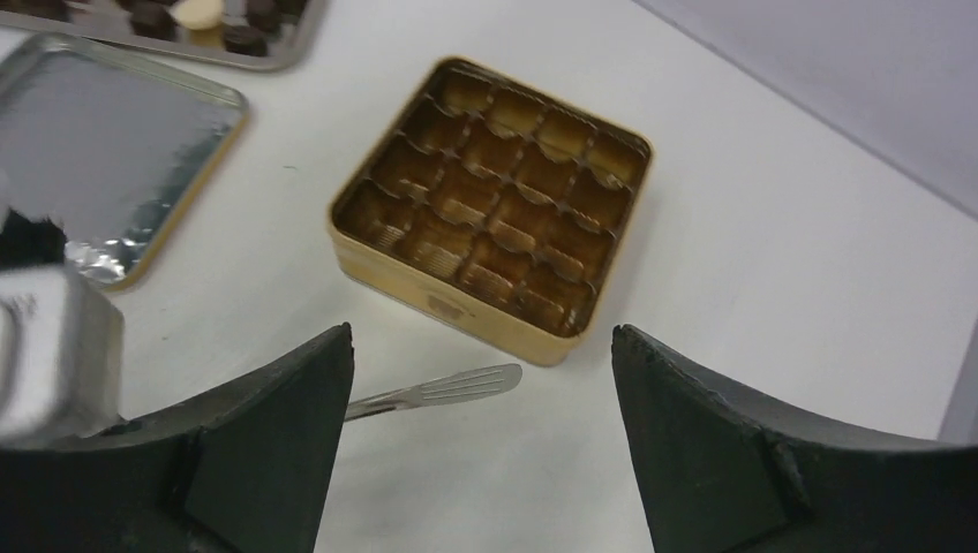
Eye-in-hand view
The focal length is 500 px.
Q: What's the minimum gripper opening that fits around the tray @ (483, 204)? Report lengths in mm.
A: about 175 millimeters
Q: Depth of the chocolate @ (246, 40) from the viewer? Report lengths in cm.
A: about 42.0 centimeters
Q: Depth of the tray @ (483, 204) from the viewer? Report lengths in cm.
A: about 34.6 centimeters
